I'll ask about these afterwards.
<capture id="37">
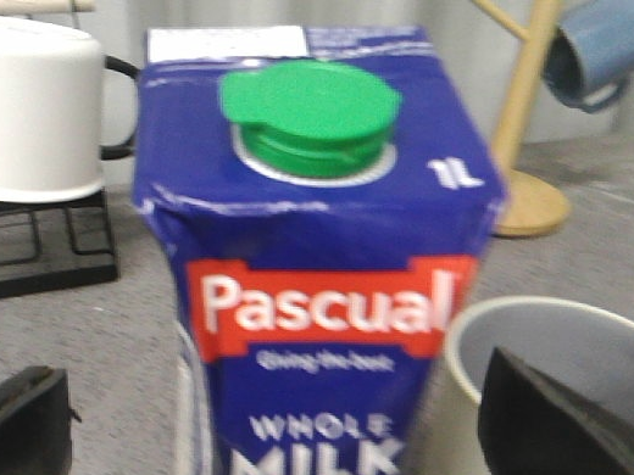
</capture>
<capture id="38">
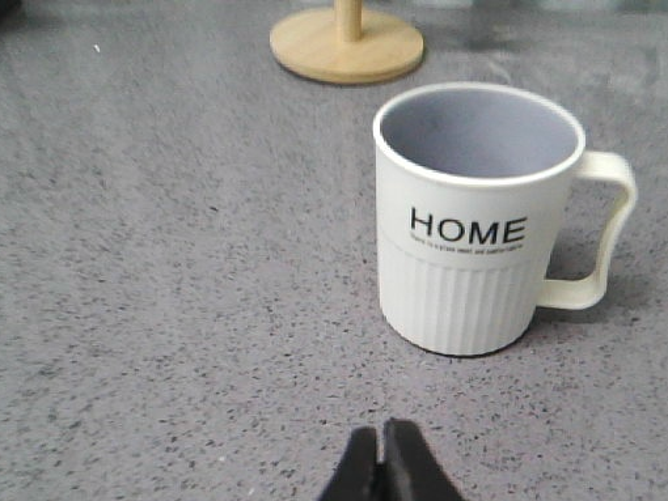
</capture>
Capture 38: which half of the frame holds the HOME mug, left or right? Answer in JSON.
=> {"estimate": "right"}
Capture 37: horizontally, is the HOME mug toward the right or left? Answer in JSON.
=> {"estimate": "left"}
